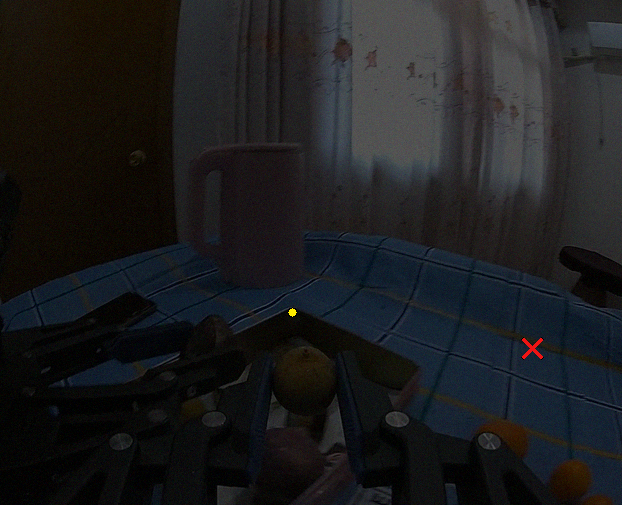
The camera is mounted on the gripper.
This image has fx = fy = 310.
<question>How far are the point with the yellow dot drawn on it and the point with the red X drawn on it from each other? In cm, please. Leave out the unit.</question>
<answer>30</answer>
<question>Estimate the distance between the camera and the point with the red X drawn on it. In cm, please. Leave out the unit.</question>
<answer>30</answer>
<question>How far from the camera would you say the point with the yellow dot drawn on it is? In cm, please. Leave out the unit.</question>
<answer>30</answer>
